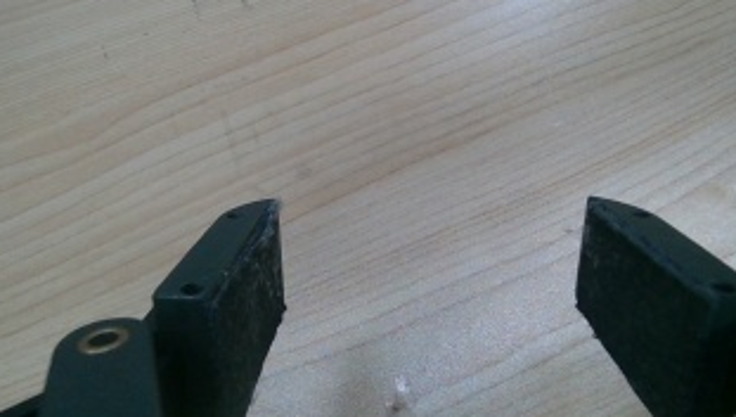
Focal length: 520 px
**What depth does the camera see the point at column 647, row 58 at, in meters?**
0.178m or so.

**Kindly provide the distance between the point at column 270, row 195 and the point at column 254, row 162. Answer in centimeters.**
My estimate is 1.6cm.

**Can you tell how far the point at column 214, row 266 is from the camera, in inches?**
About 3.0in.

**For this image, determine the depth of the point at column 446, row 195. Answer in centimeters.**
Roughly 16.2cm from the viewpoint.

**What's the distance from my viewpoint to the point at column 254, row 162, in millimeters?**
181mm from the camera.

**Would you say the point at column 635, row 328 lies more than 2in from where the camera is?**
Yep.

